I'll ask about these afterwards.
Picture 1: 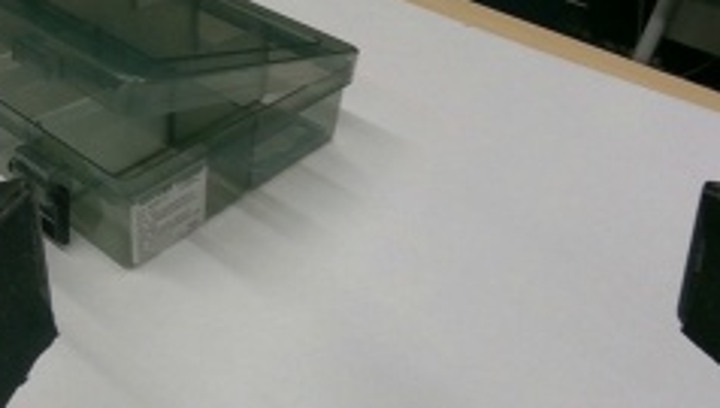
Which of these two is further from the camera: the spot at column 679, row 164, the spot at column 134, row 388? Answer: The spot at column 679, row 164
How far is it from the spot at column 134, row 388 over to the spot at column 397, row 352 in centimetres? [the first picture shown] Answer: 8.4 cm
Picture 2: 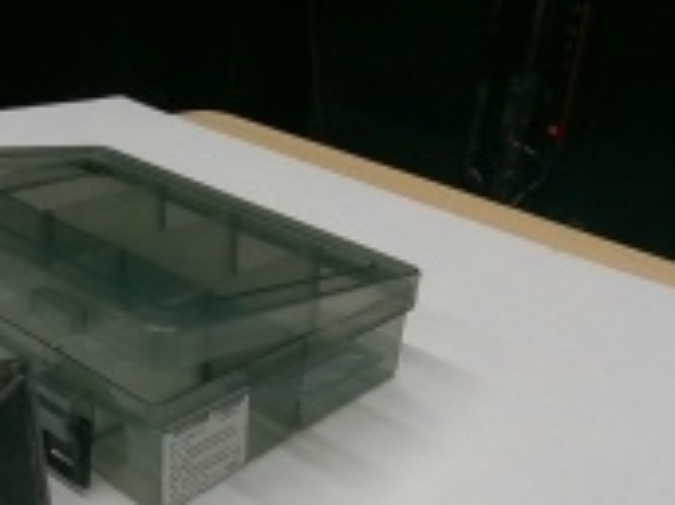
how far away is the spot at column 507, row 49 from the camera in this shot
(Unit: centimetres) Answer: 200.3 cm
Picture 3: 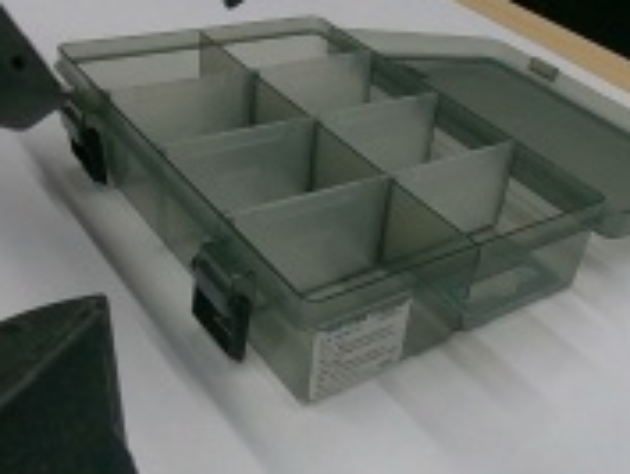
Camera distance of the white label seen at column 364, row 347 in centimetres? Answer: 23.5 cm
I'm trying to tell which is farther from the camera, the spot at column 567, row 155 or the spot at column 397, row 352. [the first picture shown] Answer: The spot at column 567, row 155
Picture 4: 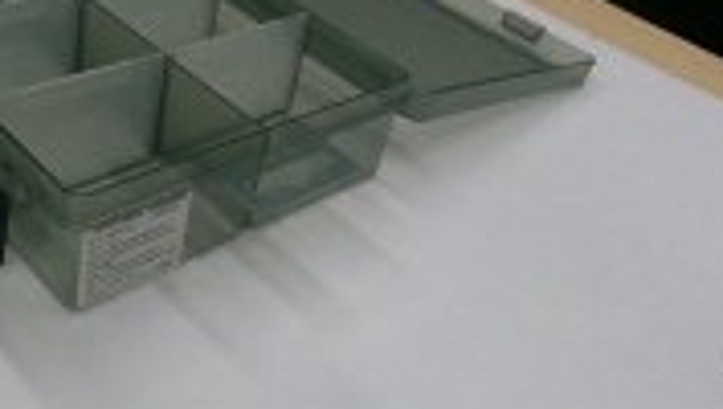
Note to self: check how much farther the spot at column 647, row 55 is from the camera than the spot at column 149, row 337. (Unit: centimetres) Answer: 26.2 cm
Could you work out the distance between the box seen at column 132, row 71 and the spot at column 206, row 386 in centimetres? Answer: 9.8 cm
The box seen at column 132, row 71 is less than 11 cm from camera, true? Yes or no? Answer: No
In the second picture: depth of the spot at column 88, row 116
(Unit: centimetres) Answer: 66.0 cm
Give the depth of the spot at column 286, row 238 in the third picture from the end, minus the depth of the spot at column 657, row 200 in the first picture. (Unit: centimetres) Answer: 5.5 cm
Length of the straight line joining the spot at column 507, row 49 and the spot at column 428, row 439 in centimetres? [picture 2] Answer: 181.3 cm
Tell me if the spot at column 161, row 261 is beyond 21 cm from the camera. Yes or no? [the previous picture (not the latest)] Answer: Yes
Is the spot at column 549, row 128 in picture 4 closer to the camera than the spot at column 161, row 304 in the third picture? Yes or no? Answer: No
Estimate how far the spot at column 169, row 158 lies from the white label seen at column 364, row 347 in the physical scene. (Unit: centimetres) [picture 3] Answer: 9.9 cm
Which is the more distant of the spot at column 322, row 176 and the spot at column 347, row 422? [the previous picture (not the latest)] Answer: The spot at column 322, row 176
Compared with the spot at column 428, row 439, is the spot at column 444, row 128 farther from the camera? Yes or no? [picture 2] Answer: Yes
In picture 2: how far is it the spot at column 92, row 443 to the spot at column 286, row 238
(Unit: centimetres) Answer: 13.9 cm
